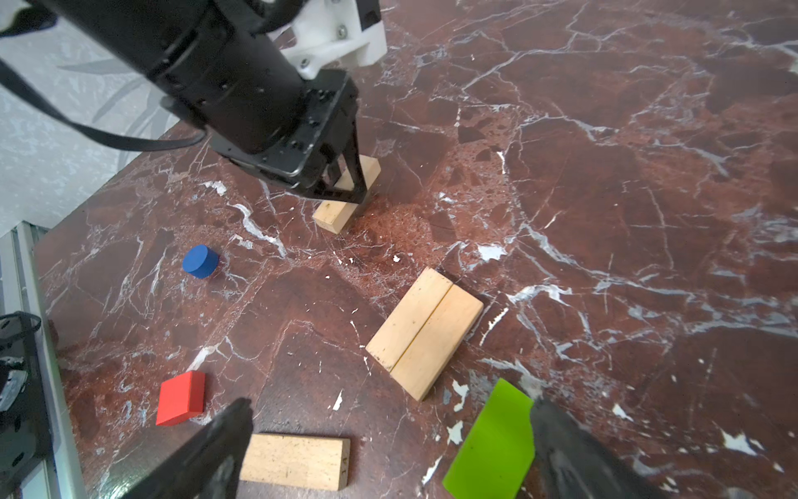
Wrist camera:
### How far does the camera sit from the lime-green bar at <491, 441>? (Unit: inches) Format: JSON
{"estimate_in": 5.8}

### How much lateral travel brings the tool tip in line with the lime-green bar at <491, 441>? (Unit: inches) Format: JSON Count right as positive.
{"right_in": 2.2}

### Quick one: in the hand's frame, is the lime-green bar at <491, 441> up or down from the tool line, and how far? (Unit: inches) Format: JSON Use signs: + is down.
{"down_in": 2.5}

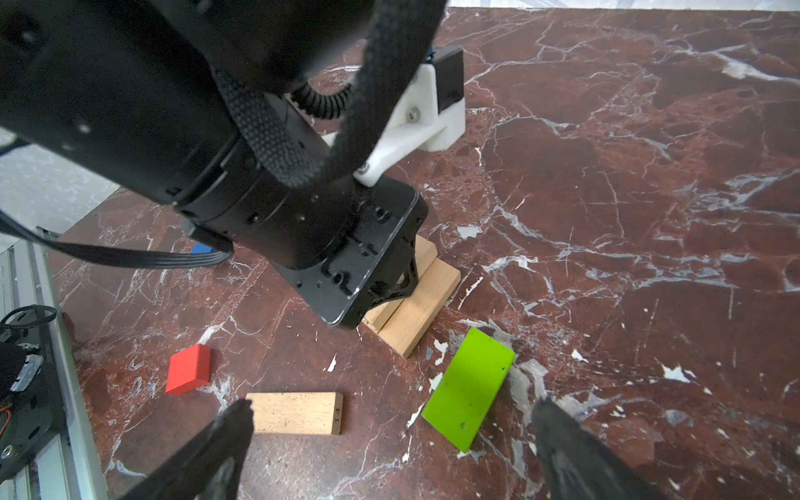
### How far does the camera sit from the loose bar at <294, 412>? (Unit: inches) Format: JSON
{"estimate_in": 7.9}

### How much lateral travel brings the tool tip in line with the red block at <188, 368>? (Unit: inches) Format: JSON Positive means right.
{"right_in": -6.7}

